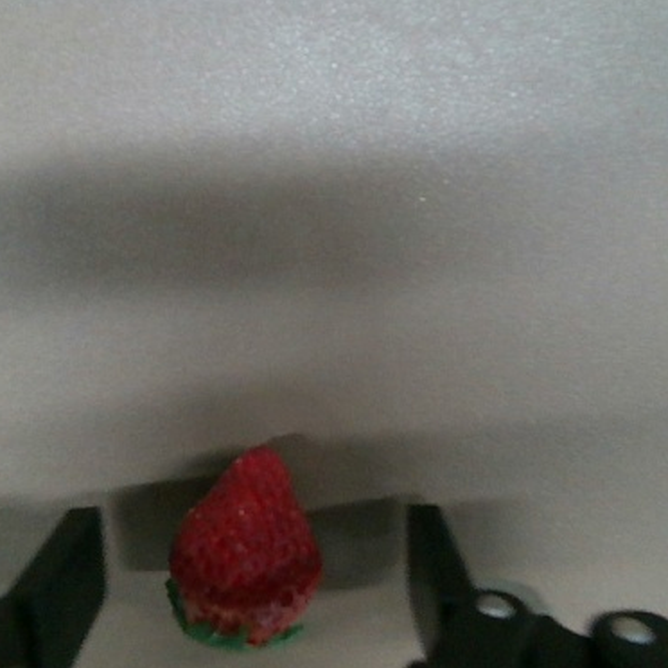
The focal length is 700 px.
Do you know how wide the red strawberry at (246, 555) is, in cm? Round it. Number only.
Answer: 3
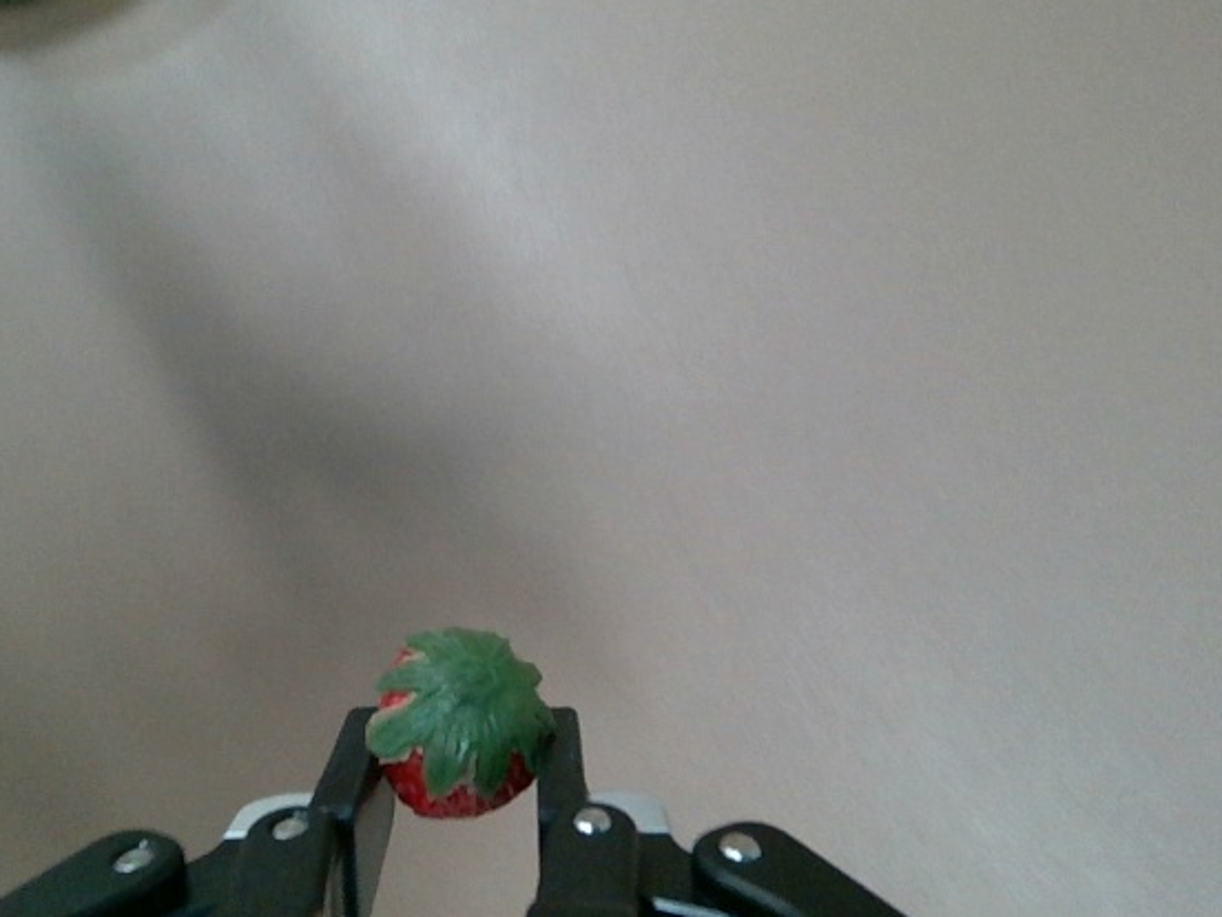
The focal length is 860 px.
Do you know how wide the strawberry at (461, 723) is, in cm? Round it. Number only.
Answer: 3
